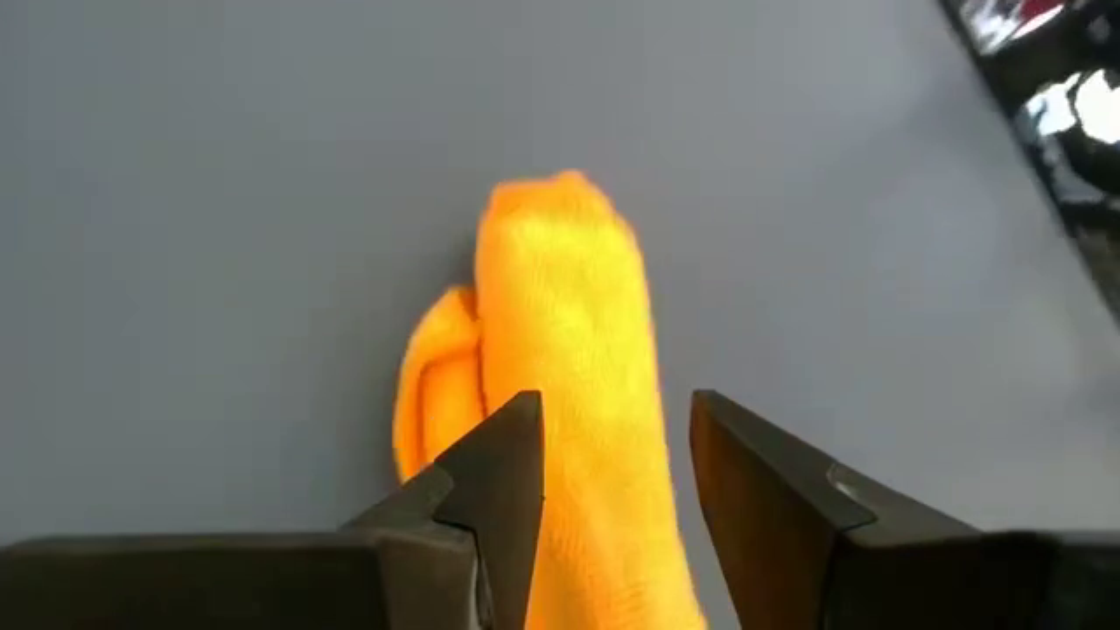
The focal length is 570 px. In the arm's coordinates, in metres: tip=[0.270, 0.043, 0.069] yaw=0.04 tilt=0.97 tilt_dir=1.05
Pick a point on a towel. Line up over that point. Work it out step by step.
Towel: at (560, 333)
Where the gripper would land: (442, 471)
Offset right in the picture: about 0.011 m
Offset up in the picture: about 0.033 m
Picture right, in the arm's axes = (cos(yaw), sin(yaw)) = (cos(0.04), sin(0.04)) = (0.999, 0.040)
Picture up, in the arm's axes = (-sin(yaw), cos(yaw)) = (-0.040, 0.999)
Move = offset right * picture right + offset up * picture up = 0.011 * (0.999, 0.040) + 0.033 * (-0.040, 0.999) = (0.010, 0.033) m
Goal = tip + move = (0.270, 0.043) + (0.010, 0.033) = (0.280, 0.076) m
Length of the move = sqrt(0.010^2 + 0.033^2) = 0.034 m
Already lined up (within 0.02 m)? 0.034 >= 0.02, so no
